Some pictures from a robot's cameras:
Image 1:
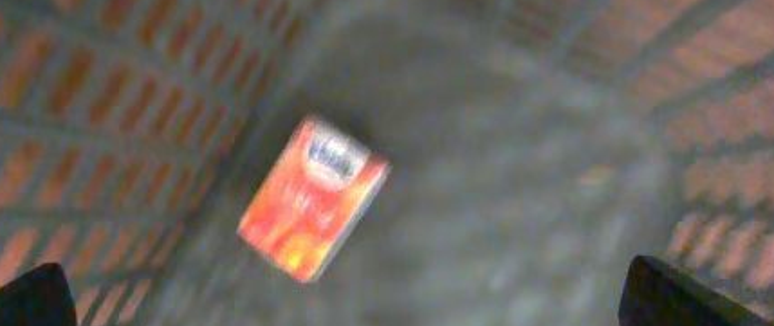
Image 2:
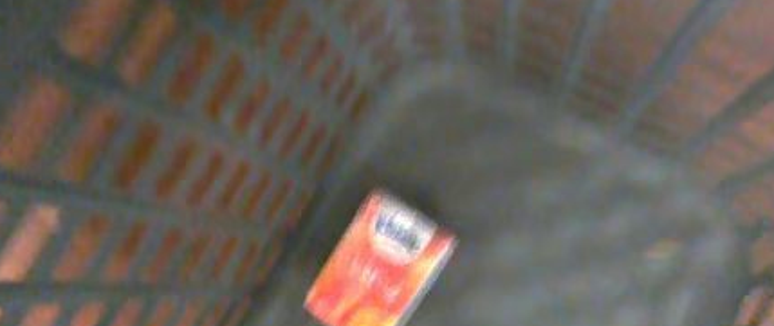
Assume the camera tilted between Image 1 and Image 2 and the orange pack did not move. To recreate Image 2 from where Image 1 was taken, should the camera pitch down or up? up
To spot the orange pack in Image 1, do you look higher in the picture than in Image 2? yes
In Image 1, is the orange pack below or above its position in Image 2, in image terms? above
